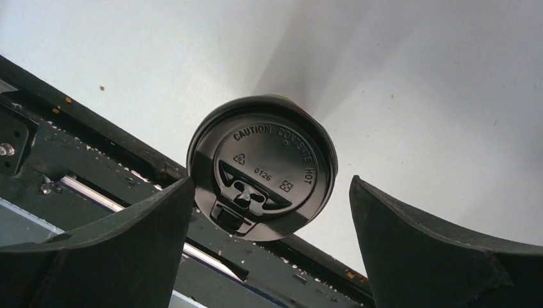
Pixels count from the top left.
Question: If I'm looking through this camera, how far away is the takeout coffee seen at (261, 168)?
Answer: approximately 6 inches

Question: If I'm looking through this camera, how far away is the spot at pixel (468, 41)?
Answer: approximately 9 inches

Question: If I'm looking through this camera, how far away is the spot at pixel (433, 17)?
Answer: approximately 9 inches

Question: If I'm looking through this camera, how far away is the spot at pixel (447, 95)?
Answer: approximately 10 inches

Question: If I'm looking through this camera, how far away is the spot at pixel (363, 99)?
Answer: approximately 10 inches

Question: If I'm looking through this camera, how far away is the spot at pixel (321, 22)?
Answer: approximately 9 inches

